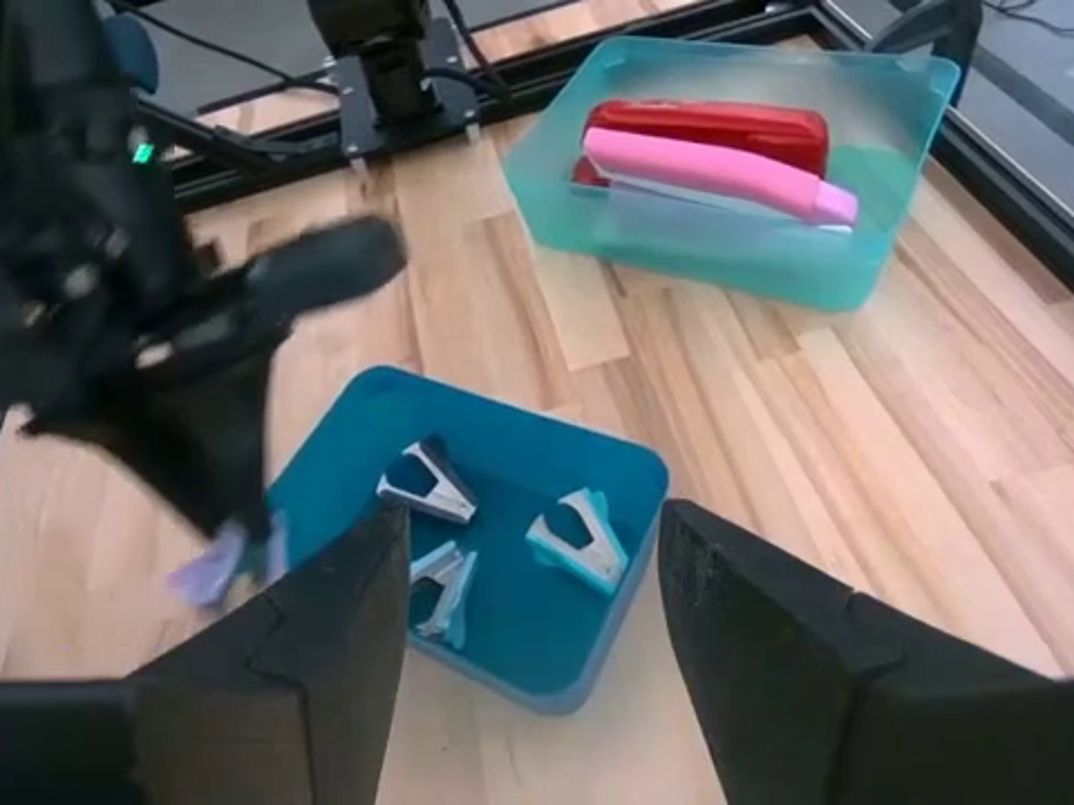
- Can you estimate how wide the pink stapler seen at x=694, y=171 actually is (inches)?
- I'd say 1.4 inches.
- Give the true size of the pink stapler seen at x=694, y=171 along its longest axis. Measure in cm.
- That's around 17.3 centimeters.
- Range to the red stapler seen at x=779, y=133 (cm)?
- It's 48.5 centimeters away.
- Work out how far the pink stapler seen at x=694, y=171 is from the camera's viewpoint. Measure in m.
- Roughly 0.451 meters.
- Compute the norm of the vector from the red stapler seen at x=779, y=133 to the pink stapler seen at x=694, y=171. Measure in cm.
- Approximately 8.4 centimeters.
